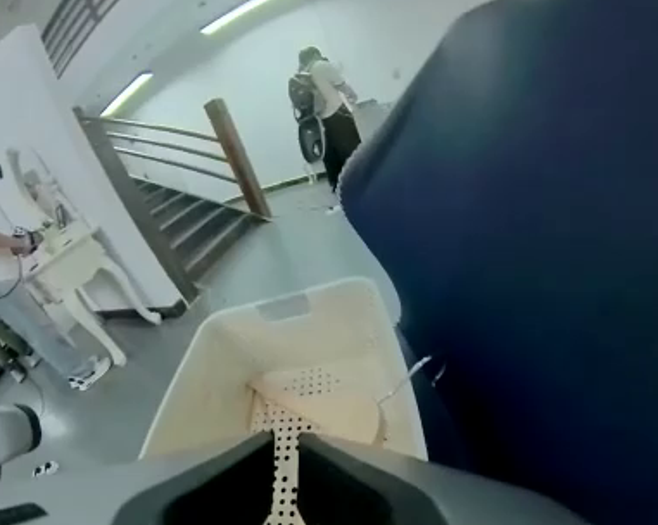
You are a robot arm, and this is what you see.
Prompt: How far apart are the basket @ (240, 349) and pixel (249, 266) in real space, point to point in millimetres? Answer in JSON.
Response: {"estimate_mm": 1530}

Prompt: Need depth of pixel (87, 337) from the camera. In millimetres, please. Answer in JSON.
Response: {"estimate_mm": 1647}

Prompt: What's the depth of pixel (387, 166) in this frame in millimetres? Answer in JSON.
Response: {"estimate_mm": 273}

